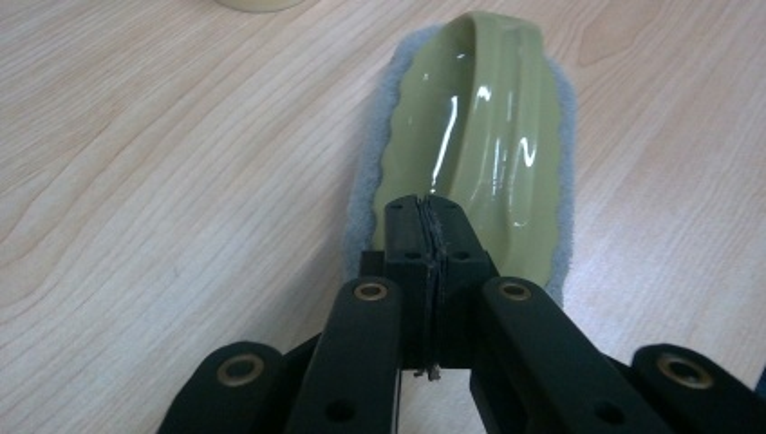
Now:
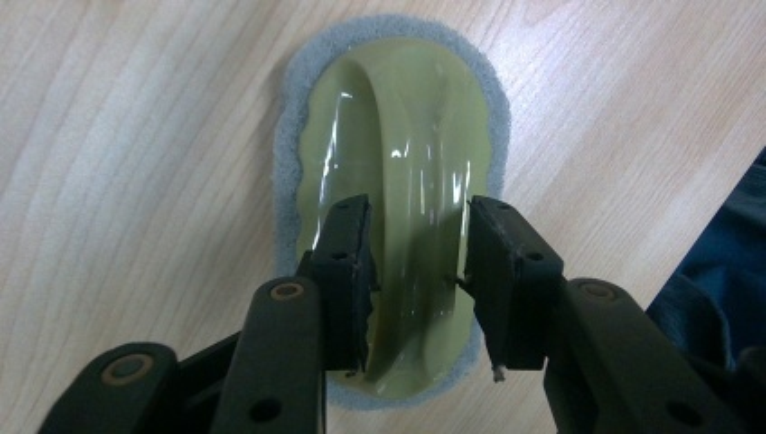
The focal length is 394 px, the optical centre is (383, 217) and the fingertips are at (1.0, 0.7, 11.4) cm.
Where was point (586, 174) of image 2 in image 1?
[658, 177]
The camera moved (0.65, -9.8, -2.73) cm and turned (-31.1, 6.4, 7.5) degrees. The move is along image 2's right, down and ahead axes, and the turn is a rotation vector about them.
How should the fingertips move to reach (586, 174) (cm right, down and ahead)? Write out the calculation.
Same point in image 1: (658, 177)
Lens distortion: small
Corrected for the turn = (658, 177) rotated by (31.1, -6.4, -7.5) degrees = (633, -109)
Parallax in y = -109 - 174 = -283 px
Pixels from centre = -109 - 217 = -326 px
Depth = (focal length × move down - pixels from centre × move ahead) / parallax = (394 × (-9.8) - (-326) × (-2.73)) / (-283) = (-3861.2 - 889.98) / (-283) = -4751.18 / (-283) = 16.8 cm
Right of the camera = (x - centre x) × depth / focal length = (586 - 383) × 16.8 / 394 = 8.7 cm
Down from the camera = (y - centre y) × depth / focal length = (174 - 217) × 16.8 / 394 = -1.8 cm
From the fingertips = (right, down, depth) - fingertips = (8.7, -1.8, 16.8) - (1.0, 0.7, 11.4) = (7.7, -2.5, 5.4) cm
Between the fingers? no
